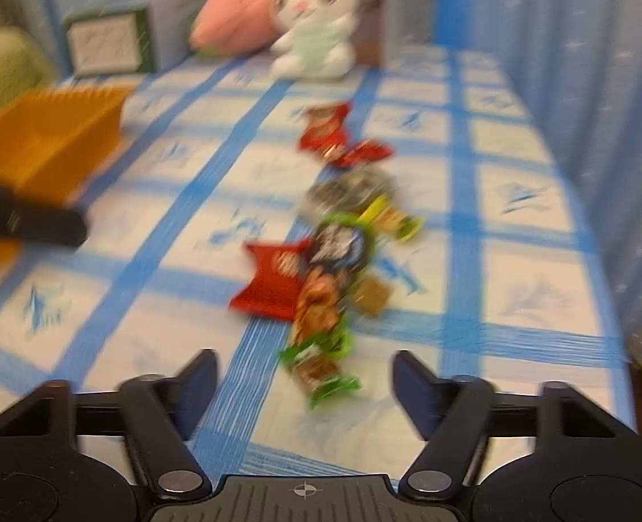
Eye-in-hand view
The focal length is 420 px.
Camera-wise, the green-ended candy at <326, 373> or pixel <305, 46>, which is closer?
It's the green-ended candy at <326, 373>.
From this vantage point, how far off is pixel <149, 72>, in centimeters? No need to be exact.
Close to 62 cm.
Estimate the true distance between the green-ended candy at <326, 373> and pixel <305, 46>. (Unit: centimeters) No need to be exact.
Roughly 46 cm.
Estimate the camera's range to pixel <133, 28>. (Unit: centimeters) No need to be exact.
Looks like 57 cm.
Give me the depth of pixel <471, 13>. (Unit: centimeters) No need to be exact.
It's 68 cm away.
